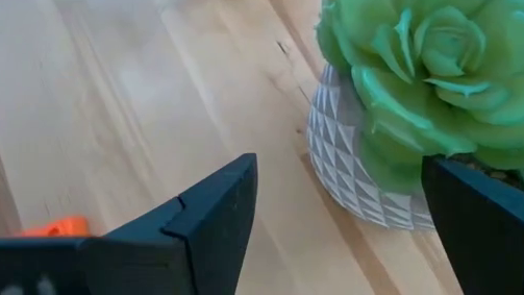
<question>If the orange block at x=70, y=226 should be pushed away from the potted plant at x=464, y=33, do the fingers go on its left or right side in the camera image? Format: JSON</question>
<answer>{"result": "right"}</answer>
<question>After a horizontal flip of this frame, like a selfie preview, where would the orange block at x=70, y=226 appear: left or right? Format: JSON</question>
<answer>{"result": "right"}</answer>
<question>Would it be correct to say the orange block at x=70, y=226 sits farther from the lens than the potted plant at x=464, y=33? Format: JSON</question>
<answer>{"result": "yes"}</answer>
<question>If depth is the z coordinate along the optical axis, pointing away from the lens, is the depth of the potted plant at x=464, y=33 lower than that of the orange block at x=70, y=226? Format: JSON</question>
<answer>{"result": "yes"}</answer>
